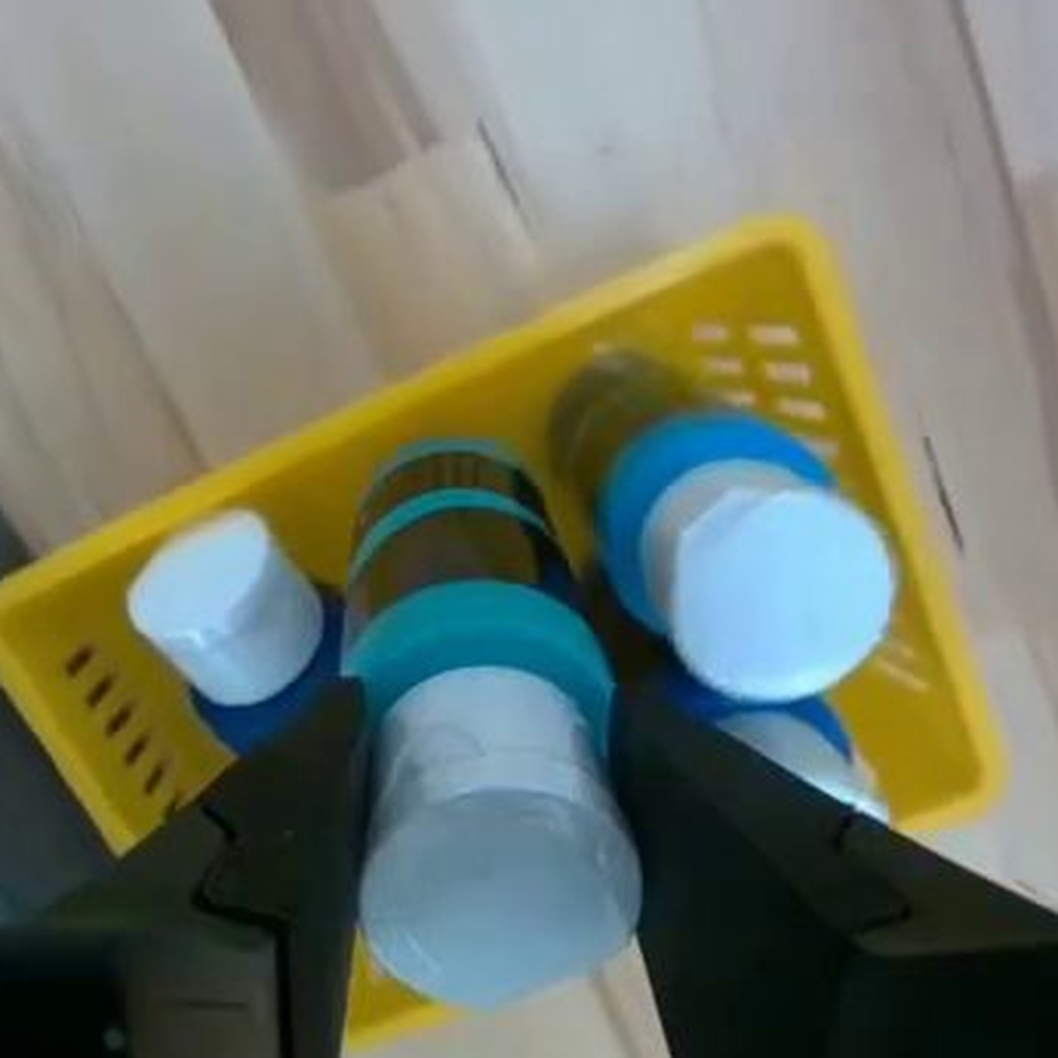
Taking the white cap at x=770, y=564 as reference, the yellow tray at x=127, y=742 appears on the left side in the photo.
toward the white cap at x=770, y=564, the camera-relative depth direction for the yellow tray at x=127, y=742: closer
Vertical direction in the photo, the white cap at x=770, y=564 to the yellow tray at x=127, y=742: down.
